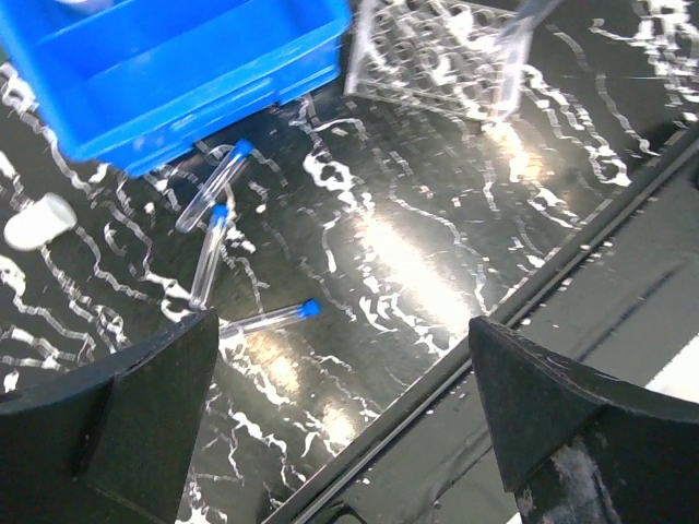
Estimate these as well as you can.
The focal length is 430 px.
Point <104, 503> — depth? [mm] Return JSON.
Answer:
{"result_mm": 77}
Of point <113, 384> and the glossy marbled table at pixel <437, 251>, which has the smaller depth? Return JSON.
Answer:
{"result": "point <113, 384>"}
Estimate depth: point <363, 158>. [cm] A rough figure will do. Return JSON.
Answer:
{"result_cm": 36}
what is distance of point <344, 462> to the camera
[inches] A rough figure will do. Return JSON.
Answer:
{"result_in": 14}
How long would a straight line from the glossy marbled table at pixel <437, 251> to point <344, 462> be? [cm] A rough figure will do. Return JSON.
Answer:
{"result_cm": 20}
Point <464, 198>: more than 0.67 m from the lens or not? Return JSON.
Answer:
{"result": false}
